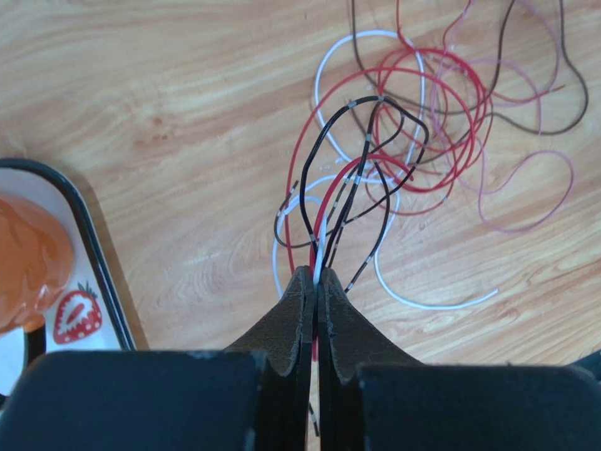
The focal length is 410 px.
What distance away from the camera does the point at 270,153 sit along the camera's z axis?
0.28 m

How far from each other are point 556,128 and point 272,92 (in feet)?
0.70

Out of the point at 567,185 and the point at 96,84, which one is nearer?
the point at 96,84

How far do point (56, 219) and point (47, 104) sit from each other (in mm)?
75

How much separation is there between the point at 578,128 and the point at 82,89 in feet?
1.16

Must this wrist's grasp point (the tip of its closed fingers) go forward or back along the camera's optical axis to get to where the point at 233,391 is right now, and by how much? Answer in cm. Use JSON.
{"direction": "back", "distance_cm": 11.8}

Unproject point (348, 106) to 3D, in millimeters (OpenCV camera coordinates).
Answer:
(34, -83, 282)

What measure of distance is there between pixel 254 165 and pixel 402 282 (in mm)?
134

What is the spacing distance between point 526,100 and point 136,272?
305mm

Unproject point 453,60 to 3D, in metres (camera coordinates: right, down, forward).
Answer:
(0.111, -0.119, 0.288)

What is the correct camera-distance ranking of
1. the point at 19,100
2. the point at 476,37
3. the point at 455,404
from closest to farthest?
the point at 455,404 < the point at 19,100 < the point at 476,37

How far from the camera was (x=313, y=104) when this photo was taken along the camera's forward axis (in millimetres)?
282

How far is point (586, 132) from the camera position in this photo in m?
0.30

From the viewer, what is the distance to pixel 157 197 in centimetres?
27.7

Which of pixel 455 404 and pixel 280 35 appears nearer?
pixel 455 404

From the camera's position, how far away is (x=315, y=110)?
282mm

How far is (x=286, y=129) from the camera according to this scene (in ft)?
0.92

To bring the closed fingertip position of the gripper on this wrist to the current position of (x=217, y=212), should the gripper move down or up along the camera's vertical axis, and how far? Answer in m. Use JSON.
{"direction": "up", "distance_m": 0.029}

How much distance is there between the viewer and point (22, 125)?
10.59 inches

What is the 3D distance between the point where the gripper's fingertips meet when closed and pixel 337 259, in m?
0.14

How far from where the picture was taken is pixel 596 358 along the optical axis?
0.31m

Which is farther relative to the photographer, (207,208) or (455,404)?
(207,208)

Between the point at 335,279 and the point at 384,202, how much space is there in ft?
0.56

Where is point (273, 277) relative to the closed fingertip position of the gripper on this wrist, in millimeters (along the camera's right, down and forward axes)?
(-25, 16, 136)

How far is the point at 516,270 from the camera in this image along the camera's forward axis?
0.977 ft

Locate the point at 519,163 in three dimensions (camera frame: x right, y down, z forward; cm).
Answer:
(16.3, -4.6, 29.5)

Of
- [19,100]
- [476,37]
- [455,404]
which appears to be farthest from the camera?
[476,37]
